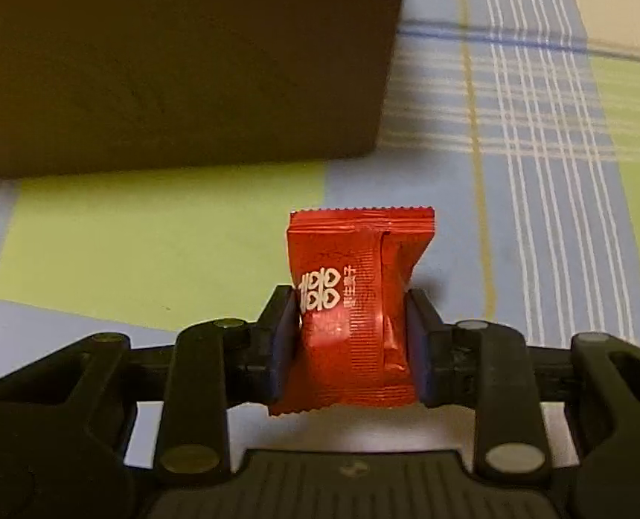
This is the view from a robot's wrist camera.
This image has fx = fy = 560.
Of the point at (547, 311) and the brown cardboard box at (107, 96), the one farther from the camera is the point at (547, 311).
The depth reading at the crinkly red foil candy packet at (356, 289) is 15.2 cm.
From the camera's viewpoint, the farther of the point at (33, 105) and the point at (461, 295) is the point at (461, 295).
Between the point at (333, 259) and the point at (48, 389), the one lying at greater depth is the point at (333, 259).
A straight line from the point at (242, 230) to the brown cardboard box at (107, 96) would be 8.0 cm long.
